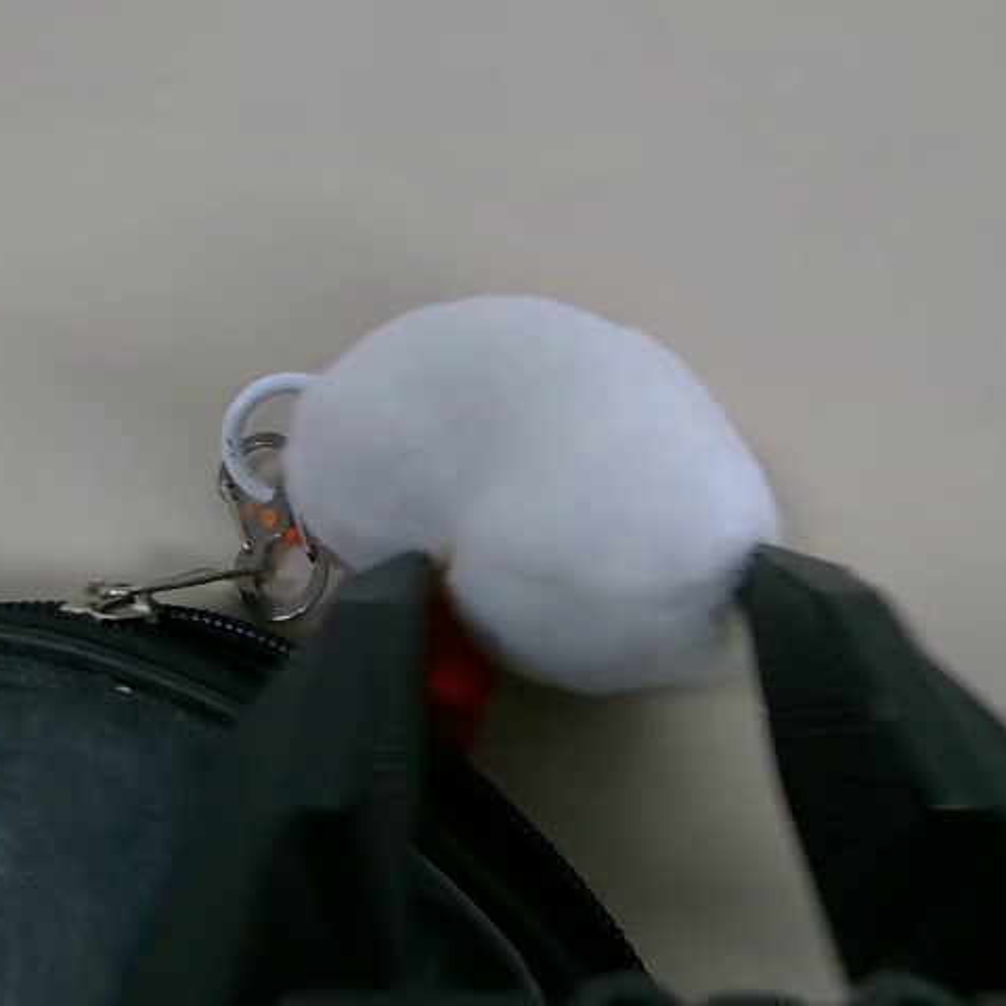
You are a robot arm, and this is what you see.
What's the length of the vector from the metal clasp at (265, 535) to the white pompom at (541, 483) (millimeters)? 51
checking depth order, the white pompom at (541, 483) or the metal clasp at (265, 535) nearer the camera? white pompom
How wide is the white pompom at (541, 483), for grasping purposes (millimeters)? 57
